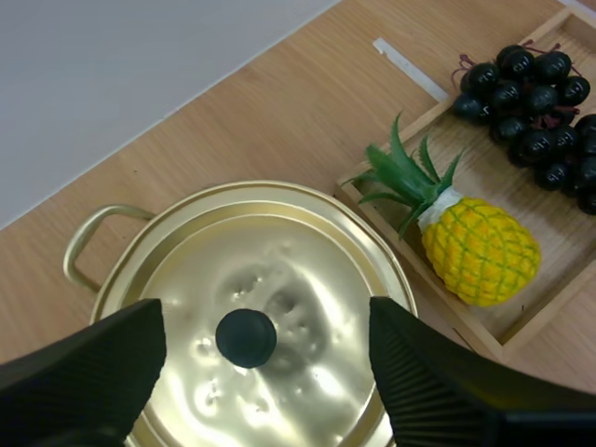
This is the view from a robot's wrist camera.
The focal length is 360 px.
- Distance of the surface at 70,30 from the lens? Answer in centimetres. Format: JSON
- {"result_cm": 35.0}
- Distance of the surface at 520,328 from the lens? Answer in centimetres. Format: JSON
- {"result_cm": 22.9}
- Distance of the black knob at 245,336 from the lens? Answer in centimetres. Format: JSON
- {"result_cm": 15.9}
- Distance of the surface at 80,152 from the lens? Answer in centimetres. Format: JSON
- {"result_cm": 30.0}
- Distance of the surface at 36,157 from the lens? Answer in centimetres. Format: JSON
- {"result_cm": 30.4}
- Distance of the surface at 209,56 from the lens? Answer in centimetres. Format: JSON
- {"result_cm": 32.7}
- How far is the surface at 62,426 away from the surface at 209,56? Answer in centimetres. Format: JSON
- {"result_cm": 32.2}
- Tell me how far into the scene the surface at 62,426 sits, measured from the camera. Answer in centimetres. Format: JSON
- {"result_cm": 7.0}
